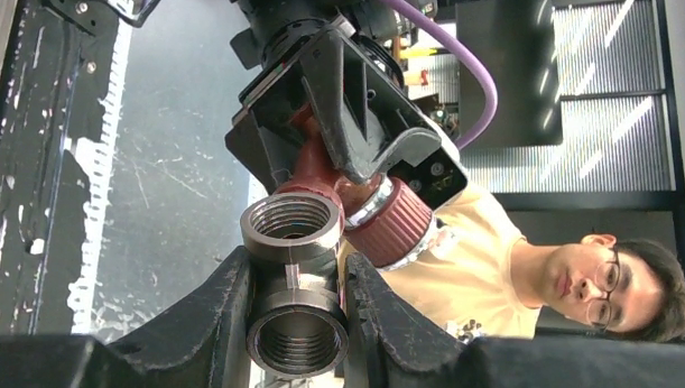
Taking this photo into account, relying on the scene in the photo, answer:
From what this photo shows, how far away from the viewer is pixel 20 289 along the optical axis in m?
0.371

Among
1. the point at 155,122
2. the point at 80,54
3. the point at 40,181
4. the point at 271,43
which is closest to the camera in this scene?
the point at 271,43

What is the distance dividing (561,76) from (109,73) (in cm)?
400.6

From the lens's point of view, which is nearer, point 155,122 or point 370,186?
point 370,186

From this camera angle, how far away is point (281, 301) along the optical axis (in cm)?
8.9

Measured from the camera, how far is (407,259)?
21.8 centimetres

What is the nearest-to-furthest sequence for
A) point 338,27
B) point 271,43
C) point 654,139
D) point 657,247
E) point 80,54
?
point 338,27
point 271,43
point 80,54
point 657,247
point 654,139

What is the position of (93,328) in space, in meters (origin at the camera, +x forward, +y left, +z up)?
(0.448, 0.240, -0.129)

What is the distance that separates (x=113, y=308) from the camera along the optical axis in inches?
18.74

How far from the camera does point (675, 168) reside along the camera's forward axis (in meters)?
3.636

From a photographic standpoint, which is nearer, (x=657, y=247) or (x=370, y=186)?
(x=370, y=186)

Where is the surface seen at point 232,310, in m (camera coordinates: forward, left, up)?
(0.083, 0.019, -0.020)

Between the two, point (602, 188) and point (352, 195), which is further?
point (602, 188)

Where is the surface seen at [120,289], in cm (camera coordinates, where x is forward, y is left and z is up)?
(48.6, 23.2, -10.0)

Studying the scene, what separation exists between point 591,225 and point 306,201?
4206 mm

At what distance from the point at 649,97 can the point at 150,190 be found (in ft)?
13.414

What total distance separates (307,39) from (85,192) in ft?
1.026

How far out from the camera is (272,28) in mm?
305

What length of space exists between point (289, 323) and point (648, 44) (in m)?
4.434

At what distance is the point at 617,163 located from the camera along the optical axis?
377.7cm

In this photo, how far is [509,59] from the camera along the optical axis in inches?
155.79

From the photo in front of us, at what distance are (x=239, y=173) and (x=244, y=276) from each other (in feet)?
2.227

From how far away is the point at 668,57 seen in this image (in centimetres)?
365.4
